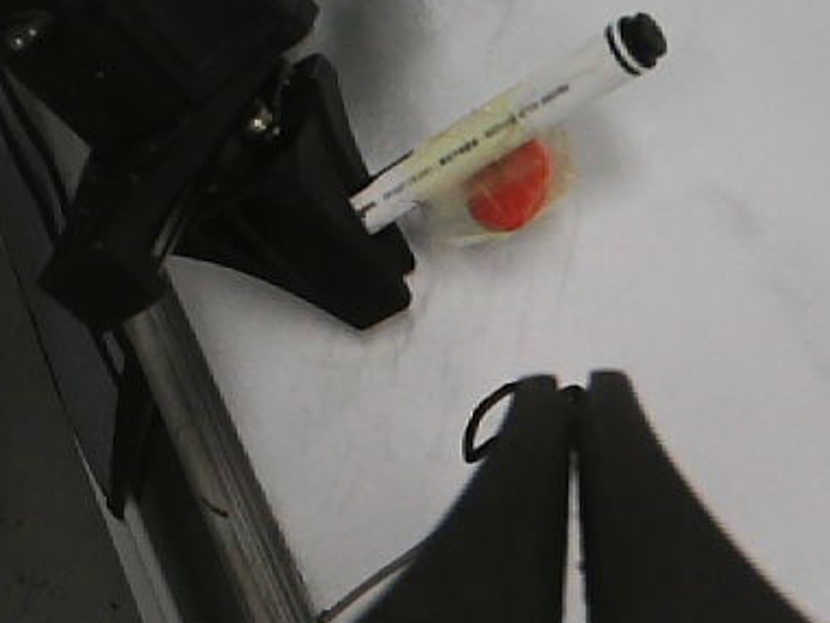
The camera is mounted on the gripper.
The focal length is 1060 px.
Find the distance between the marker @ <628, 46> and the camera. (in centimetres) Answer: It's about 29cm away.
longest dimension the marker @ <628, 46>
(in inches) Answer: Around 4in long.
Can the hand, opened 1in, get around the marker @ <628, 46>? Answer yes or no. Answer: yes
